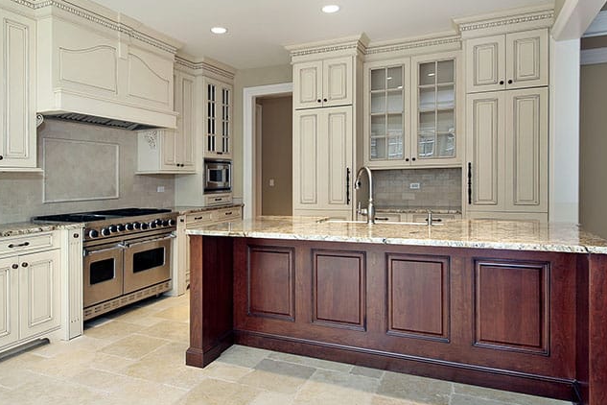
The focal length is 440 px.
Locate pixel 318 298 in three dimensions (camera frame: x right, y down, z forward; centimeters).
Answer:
(10, 63, 285)

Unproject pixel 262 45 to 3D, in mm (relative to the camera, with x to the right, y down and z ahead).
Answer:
(-465, -1768, 4915)

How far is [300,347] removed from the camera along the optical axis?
115 inches

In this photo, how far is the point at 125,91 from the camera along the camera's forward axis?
4.09 meters

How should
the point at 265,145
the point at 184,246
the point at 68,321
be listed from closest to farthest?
the point at 68,321 → the point at 184,246 → the point at 265,145

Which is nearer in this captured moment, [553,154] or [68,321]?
[68,321]

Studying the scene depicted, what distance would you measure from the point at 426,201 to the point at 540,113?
4.92ft

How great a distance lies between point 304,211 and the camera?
4988mm

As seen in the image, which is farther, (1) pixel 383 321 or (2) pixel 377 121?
(2) pixel 377 121

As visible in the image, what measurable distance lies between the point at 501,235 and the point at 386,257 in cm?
67

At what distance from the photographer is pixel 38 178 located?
3761mm

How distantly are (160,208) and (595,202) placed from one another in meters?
5.42

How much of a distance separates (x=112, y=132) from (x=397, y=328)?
351 cm

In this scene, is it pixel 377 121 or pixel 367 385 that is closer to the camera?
pixel 367 385

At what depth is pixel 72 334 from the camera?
132 inches

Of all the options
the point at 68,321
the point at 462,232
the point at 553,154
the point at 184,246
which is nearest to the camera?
the point at 462,232

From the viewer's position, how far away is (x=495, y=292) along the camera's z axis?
2.43 metres

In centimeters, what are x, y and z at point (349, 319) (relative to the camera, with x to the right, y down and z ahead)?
(29, 74, 277)

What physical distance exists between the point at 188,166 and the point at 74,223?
204 centimetres

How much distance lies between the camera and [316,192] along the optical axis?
16.1 ft

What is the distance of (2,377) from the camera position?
2684 millimetres

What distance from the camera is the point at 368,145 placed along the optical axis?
498 centimetres

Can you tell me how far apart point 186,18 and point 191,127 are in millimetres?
1492
